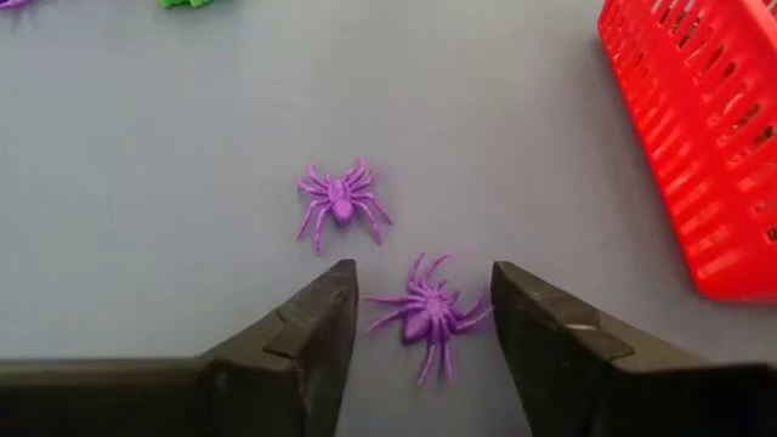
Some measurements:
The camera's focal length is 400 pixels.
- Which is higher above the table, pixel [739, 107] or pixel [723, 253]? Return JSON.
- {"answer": "pixel [739, 107]"}
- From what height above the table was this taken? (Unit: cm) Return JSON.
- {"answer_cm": 10.7}
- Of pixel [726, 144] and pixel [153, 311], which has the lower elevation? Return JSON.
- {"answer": "pixel [153, 311]"}
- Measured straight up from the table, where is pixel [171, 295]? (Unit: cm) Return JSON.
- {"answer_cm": 0.0}
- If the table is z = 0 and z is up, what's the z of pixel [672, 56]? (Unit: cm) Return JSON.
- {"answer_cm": 2.9}
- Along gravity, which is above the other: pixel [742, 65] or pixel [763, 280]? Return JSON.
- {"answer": "pixel [742, 65]"}
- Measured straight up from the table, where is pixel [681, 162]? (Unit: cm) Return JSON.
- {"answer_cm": 1.5}
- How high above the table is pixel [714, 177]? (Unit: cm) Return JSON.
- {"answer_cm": 2.4}
